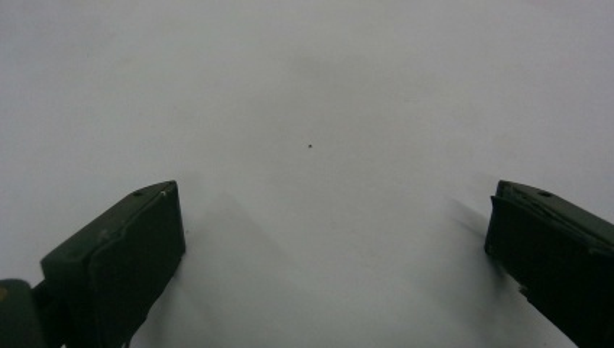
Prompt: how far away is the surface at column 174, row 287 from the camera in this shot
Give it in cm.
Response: 9.2 cm from the camera.

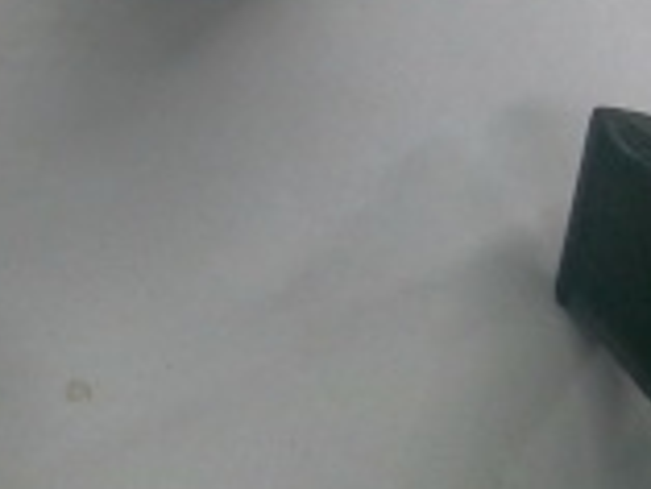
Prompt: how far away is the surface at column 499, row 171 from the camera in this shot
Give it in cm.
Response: 11.7 cm from the camera.

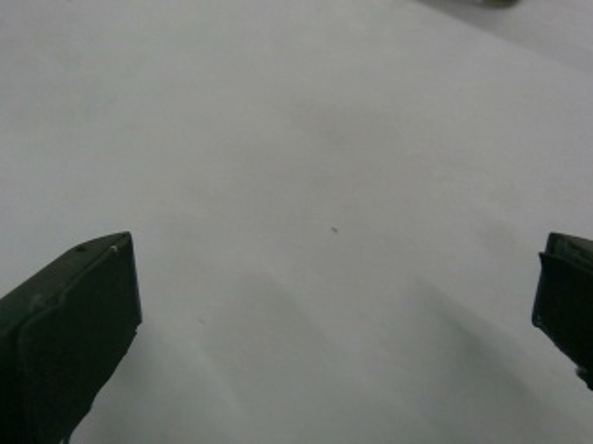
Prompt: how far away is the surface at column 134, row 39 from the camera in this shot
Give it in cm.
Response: 17.7 cm from the camera.

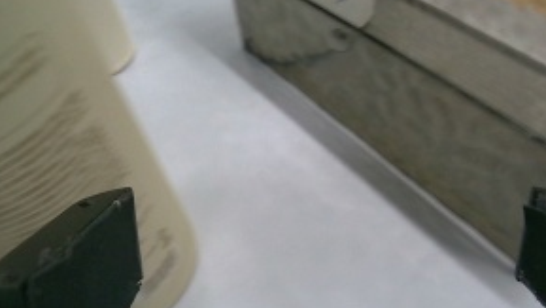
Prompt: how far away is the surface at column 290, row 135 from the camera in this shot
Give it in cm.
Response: 26.7 cm from the camera.

